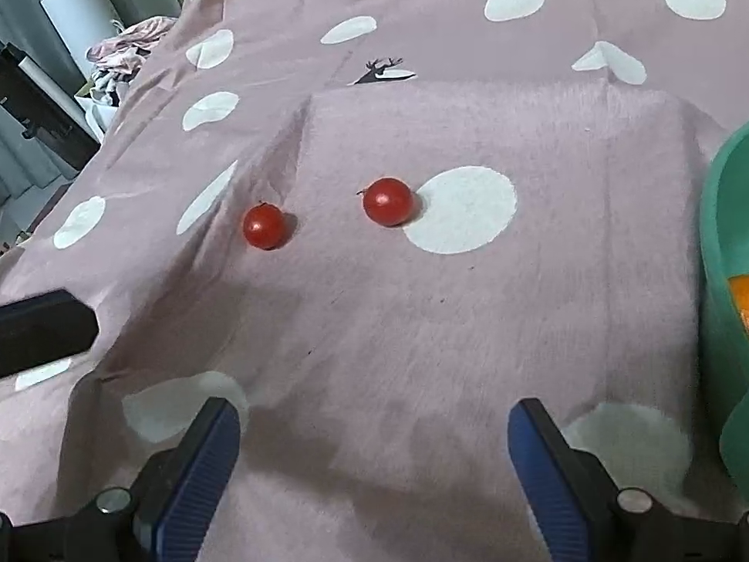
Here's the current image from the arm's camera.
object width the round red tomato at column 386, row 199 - 2.9 cm
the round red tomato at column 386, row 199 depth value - 26.8 cm
